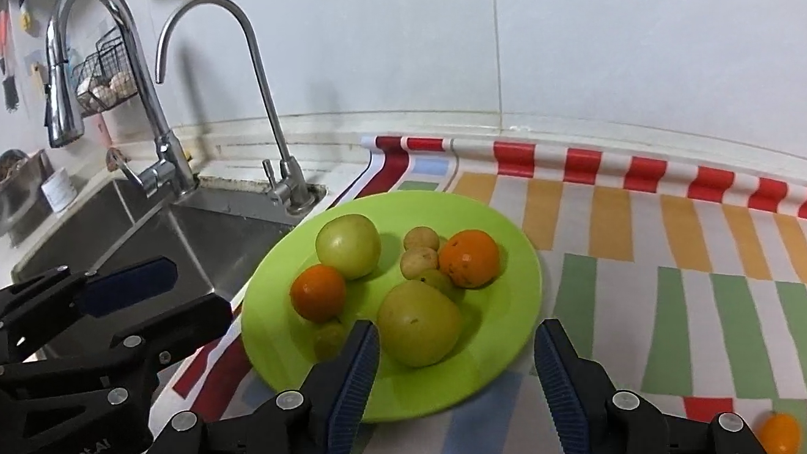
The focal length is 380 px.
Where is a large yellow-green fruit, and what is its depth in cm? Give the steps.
Location: (419, 323)
Edge pixels: (381, 304), (454, 346)
Size in pixels = sqrt((454 - 381)**2 + (346 - 304)**2) = 84 px
Physical size ~ 4.6 cm
Distance from the camera = focal length * physical size / size in pixels = 380 * 4.6 / 84 = 20.8 cm
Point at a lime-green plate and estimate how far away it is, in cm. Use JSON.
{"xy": [500, 312], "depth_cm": 23.9}
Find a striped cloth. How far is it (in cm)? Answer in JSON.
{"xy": [711, 287], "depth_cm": 24.6}
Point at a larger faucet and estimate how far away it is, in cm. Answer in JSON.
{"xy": [147, 179], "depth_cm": 41.9}
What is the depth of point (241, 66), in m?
0.439
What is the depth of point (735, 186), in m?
0.307
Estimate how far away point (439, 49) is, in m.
0.357
